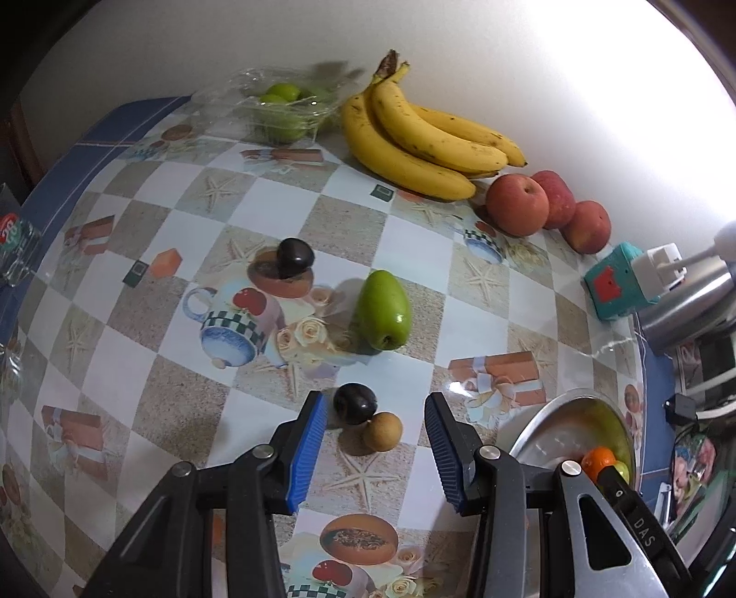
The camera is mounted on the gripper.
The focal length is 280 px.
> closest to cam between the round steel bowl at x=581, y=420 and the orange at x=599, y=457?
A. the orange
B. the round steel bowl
A
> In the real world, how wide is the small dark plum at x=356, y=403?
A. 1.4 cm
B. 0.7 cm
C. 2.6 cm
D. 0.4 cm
C
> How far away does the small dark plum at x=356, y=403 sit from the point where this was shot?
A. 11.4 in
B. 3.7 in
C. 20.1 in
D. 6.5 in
D
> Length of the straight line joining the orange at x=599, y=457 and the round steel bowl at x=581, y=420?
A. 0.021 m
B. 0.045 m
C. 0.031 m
B
